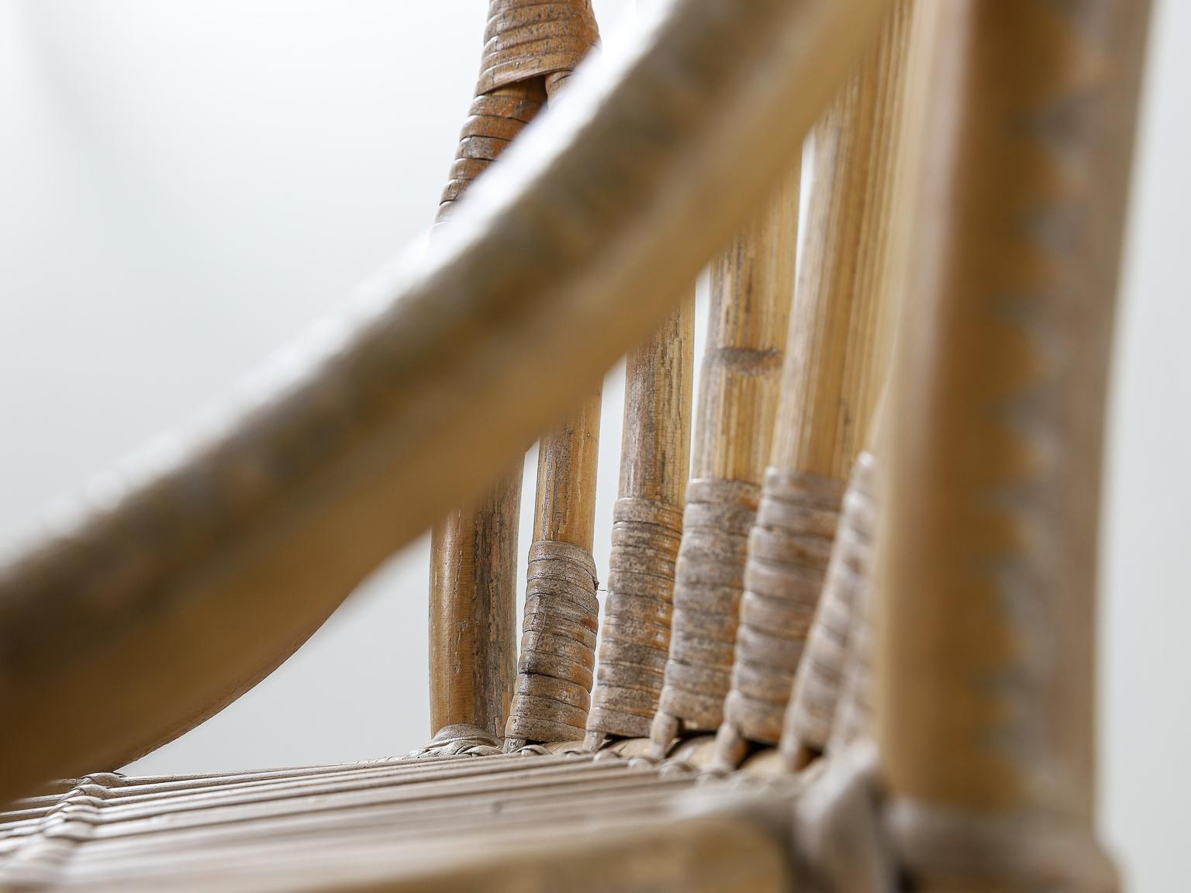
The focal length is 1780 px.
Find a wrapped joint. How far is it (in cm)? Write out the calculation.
Location: (833, 619)
Edge pixels: (798, 762), (872, 455)
Apparent span = sqrt((872 - 798)^2 + (762 - 455)^2) = 316 px
True span: about 7.4 cm
Distance = focal length * true span / apparent span = 1780 * 7.4 / 316 = 41.7 cm
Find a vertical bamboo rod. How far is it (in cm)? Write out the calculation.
Location: (726, 462)
Edge pixels: (664, 748), (793, 171)
Apparent span = sqrt((793 - 664)^2 + (748 - 171)^2) = 591 px
True span: about 19.6 cm
Distance = focal length * true span / apparent span = 1780 * 19.6 / 591 = 59.0 cm
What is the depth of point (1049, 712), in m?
0.35
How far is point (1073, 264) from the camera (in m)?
0.35
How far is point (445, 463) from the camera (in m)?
0.33
